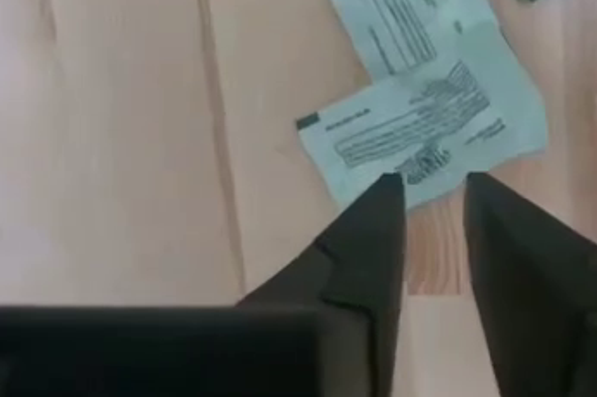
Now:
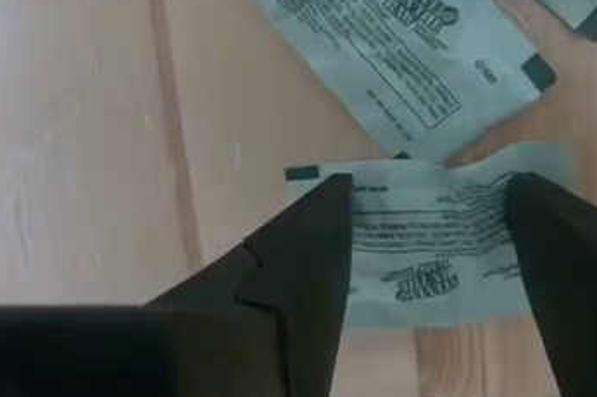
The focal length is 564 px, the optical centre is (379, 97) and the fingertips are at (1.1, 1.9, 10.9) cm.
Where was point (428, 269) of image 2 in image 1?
[423, 154]
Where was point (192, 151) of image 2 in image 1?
[227, 95]
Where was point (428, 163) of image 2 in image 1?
[399, 78]
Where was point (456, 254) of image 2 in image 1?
[439, 137]
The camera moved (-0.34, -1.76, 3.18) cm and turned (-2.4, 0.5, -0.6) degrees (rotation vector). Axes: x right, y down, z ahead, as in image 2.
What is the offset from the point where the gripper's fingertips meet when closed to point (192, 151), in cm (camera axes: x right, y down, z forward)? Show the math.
In image 1: (227, 95)
Lens distortion: small
With the camera's turn undone = (227, 95) rotated by (2.4, -0.5, 0.6) degrees = (222, 70)
Shift in y = 70 - 151 = -81 px
Pixels from centre = 70 - 97 = -27 px
Depth = (focal length * move down - pixels from centre * move ahead) / shift = (564 * (-1.76) - (-27) * 3.18) / (-81) = (-992.64 - (-85.86)) / (-81) = -906.78 / (-81) = 11.2 cm
Right of the camera = (x - centre x) * depth / focal length = (192 - 379) * 11.2 / 564 = -3.7 cm
Down from the camera = (y - centre y) * depth / focal length = (151 - 97) * 11.2 / 564 = 1.1 cm
Offset = (right, down, depth) - fingertips = (-3.7, 1.1, 11.2) - (1.1, 1.9, 10.9) = (-4.8, -0.8, 0.3) cm
Between the fingers? maybe
